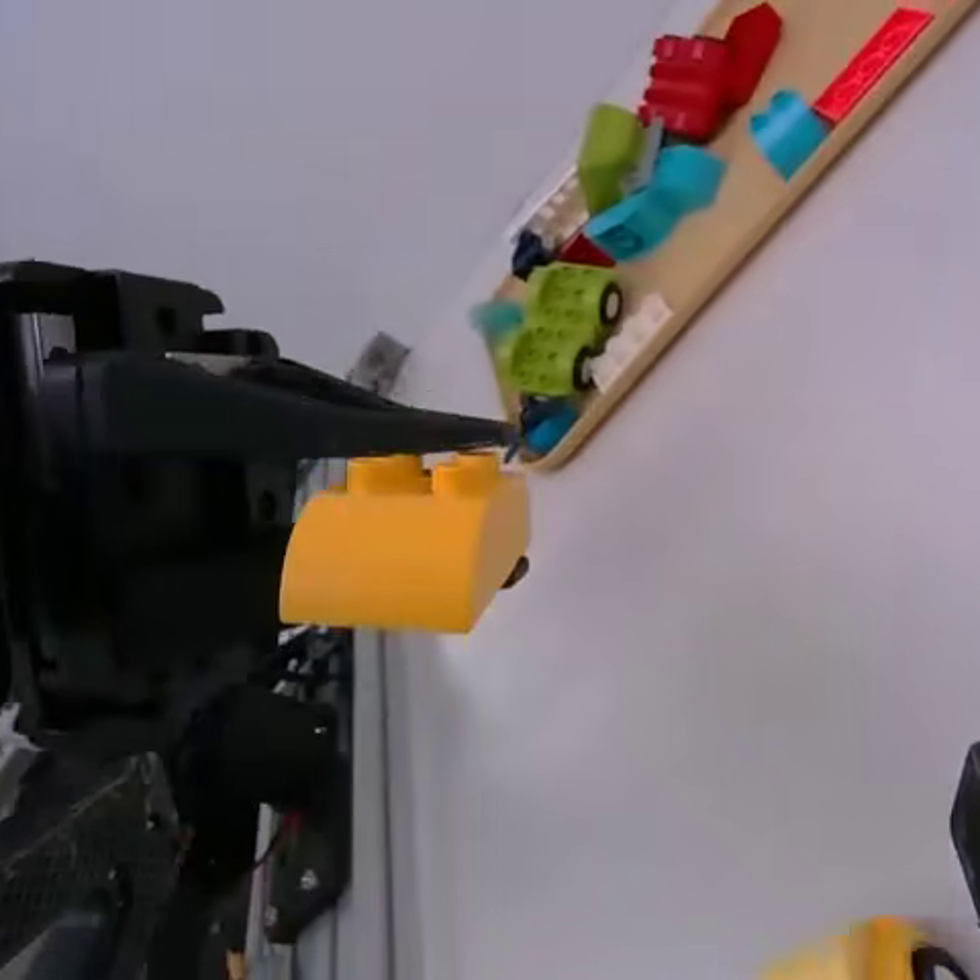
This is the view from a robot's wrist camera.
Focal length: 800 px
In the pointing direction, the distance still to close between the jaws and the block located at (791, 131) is 403 mm.
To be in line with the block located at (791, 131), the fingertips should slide 122 mm to the right.
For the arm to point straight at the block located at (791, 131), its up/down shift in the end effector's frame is 64 mm up.
